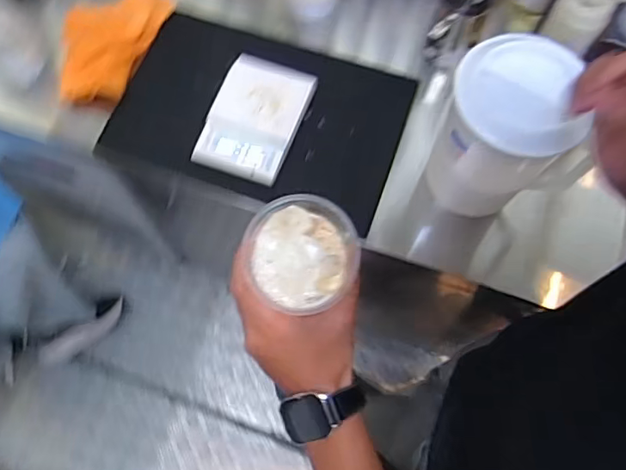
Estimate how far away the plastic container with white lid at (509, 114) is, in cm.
67.6
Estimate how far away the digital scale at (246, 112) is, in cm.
80.8
